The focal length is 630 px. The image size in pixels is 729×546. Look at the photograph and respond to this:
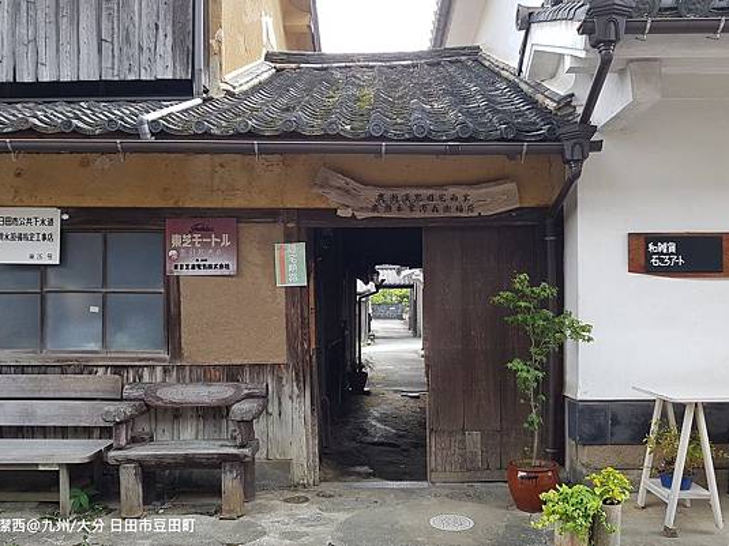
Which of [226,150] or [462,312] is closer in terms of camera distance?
[226,150]

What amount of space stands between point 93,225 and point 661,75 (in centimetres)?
546

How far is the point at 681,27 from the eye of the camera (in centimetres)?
411

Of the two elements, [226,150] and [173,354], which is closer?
[226,150]

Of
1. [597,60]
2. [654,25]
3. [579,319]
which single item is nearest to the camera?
[654,25]

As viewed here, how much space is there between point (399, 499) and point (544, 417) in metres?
1.70

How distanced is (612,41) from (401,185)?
265cm

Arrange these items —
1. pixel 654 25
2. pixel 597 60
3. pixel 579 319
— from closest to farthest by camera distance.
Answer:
pixel 654 25 → pixel 597 60 → pixel 579 319

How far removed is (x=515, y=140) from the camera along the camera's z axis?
536 cm

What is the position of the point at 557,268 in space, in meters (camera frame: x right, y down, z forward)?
(1.97, -0.04, 6.37)

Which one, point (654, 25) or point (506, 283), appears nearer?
point (654, 25)

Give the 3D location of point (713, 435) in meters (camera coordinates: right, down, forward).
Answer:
(3.27, 1.52, 5.84)

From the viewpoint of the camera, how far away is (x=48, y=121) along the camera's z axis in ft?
17.9

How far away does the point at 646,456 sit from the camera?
18.0 feet

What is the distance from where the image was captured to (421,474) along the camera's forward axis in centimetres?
708

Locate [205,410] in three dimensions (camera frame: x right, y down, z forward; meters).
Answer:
(-1.62, 1.40, 6.48)

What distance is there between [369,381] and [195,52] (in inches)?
383

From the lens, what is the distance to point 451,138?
208 inches

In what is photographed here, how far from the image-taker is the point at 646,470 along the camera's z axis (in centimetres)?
544

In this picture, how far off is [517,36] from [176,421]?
6225mm

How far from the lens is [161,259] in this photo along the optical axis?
6488 millimetres

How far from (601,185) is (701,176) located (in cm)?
93

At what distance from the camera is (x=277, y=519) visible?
561cm
